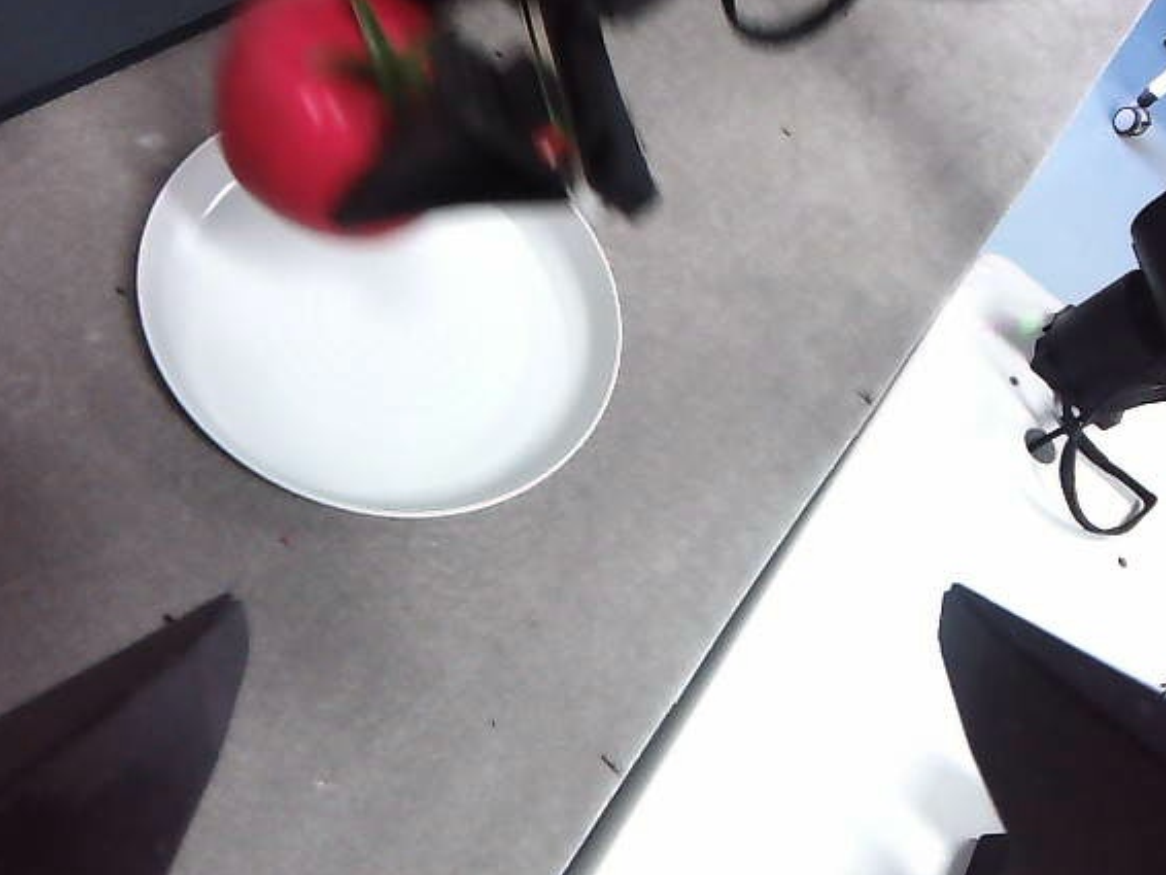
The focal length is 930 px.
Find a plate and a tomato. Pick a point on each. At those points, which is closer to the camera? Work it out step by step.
Plate: pixel (380, 357), depth ≈ 36.8 cm
Tomato: pixel (303, 91), depth ≈ 25.9 cm
Comparison: 25.9 < 36.8
Closer: tomato
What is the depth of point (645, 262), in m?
0.448
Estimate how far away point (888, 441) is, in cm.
45.9
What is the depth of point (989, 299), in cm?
53.4
